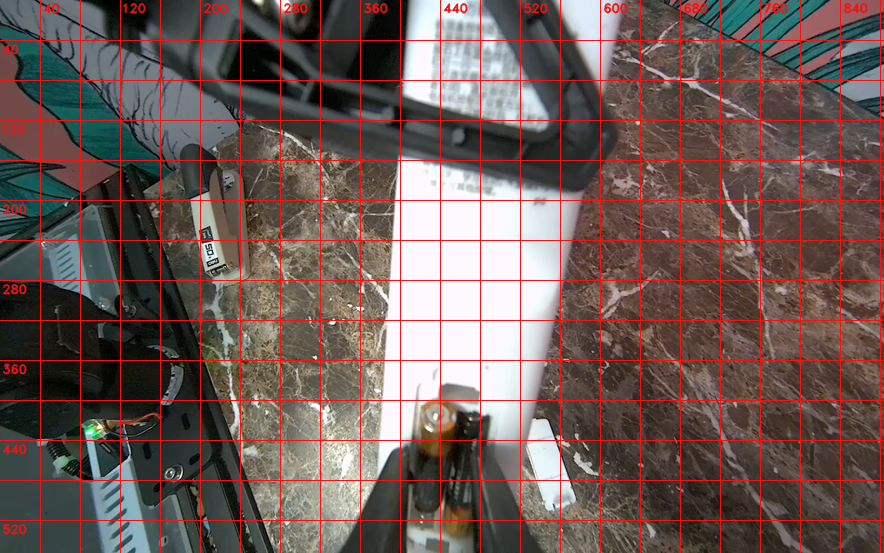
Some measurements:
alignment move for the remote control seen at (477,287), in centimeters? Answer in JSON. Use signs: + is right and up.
{"right_cm": 1.2, "up_cm": 4.9}
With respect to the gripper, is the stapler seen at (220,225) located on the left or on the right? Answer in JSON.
{"value": "left"}
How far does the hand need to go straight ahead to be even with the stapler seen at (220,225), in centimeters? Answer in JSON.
{"value_cm": 27.1}
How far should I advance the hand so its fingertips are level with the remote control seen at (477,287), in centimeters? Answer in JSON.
{"value_cm": 1.3}
